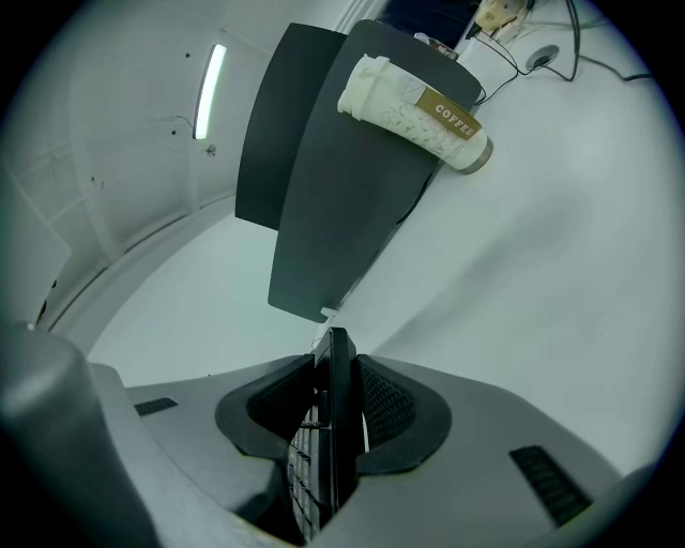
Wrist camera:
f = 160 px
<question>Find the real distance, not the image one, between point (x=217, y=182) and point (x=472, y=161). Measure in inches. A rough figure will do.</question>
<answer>around 148 inches</answer>
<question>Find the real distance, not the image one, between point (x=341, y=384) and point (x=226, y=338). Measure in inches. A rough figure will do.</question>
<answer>around 57 inches</answer>
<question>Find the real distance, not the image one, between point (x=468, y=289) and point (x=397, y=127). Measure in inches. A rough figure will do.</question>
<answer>around 8 inches</answer>
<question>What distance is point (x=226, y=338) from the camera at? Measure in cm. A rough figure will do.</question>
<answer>around 110 centimeters</answer>
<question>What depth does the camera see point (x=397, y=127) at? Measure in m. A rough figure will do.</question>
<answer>around 0.15 meters</answer>
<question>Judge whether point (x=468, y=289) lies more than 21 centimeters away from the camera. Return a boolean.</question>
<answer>false</answer>
